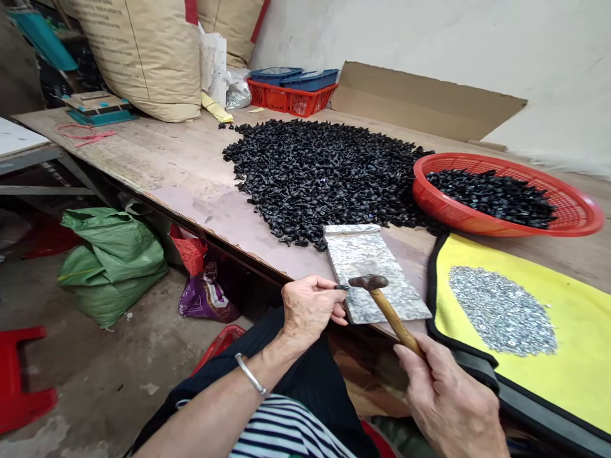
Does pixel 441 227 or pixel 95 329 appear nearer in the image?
pixel 441 227

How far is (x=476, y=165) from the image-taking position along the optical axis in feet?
1.90

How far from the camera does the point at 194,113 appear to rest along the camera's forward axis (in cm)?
66.7

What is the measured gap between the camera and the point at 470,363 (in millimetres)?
293

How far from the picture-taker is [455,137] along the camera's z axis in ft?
2.92

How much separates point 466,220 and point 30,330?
159.2 centimetres

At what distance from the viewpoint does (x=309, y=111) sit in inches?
32.21

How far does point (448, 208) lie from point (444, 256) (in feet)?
0.38

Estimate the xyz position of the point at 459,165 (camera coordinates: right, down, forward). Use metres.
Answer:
(0.358, -0.205, 0.577)

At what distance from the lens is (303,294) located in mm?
261

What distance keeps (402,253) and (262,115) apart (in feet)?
2.66

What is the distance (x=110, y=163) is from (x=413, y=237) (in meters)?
0.77

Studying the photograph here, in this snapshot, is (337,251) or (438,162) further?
(438,162)

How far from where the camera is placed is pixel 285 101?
2.577 feet

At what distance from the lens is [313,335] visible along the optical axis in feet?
0.78

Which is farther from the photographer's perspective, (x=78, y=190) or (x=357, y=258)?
(x=78, y=190)

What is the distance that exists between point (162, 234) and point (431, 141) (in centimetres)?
112.0

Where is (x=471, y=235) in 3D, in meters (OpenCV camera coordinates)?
(0.329, 0.019, 0.497)

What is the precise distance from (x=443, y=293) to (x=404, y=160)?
49.3 cm

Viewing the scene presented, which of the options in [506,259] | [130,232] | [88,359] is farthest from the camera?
[88,359]

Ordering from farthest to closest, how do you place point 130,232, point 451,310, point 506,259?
point 130,232, point 506,259, point 451,310

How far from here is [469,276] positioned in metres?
0.41

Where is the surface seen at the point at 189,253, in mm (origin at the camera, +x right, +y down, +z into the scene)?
(-315, 90, 490)
